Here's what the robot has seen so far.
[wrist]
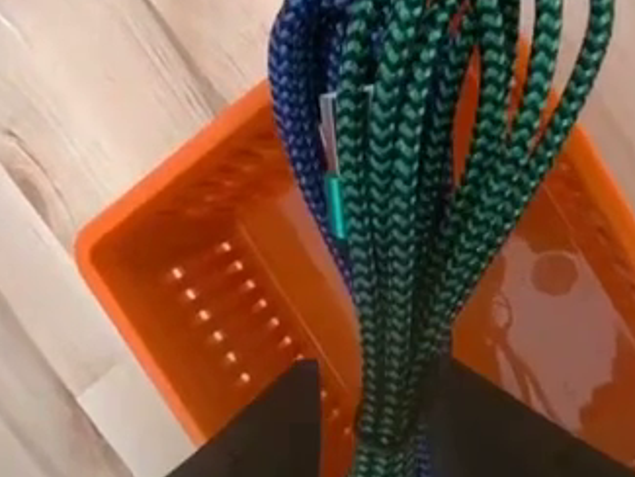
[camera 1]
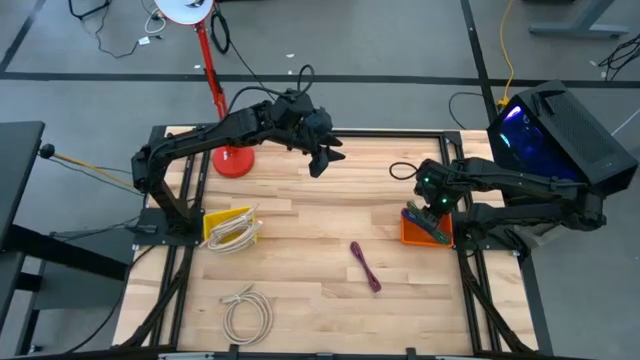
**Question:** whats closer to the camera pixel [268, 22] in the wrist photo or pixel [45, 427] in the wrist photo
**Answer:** pixel [268, 22] in the wrist photo

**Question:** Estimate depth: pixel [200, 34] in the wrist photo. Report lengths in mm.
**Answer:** 211 mm

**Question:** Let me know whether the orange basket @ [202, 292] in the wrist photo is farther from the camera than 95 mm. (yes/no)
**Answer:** yes

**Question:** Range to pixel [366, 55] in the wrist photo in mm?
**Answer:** 95 mm

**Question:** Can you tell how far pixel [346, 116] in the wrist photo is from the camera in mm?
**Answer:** 97 mm

